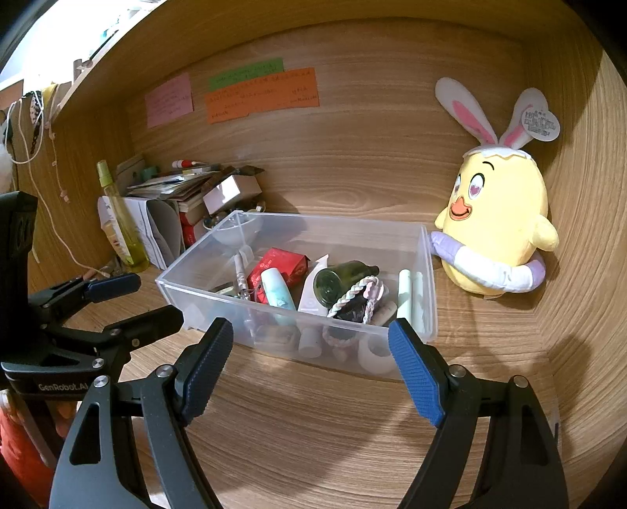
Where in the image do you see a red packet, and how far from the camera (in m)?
(280, 264), 0.302 m

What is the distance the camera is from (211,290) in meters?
0.282

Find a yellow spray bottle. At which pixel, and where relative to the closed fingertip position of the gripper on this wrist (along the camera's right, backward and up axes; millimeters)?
[121, 223], offset (-328, -198, 101)

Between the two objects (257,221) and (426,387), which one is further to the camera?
(257,221)

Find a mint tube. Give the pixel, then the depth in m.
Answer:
(276,291), 0.261 m

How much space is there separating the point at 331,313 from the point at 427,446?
144 millimetres

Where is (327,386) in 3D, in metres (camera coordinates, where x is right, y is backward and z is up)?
(0.017, -0.194, -0.112)

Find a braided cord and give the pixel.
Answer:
[352, 295]

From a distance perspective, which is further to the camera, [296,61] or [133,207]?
[133,207]

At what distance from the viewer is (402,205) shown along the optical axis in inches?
13.99

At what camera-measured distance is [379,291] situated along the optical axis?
22.3 centimetres

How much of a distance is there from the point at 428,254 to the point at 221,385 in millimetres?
237

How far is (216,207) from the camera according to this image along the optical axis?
0.367 meters

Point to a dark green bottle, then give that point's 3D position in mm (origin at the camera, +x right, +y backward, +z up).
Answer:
(337, 280), at (27, -233, -19)

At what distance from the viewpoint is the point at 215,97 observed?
33.4 centimetres

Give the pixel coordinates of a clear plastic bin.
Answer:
(429, 274)

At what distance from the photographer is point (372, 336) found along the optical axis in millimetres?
157

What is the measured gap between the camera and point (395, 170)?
1.080 ft

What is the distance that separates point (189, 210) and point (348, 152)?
10.54 inches

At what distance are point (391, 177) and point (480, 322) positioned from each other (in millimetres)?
240

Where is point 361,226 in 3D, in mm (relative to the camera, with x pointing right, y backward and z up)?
(63, -285, 40)

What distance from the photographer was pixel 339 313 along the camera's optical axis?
208mm

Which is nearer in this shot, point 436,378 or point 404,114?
point 436,378
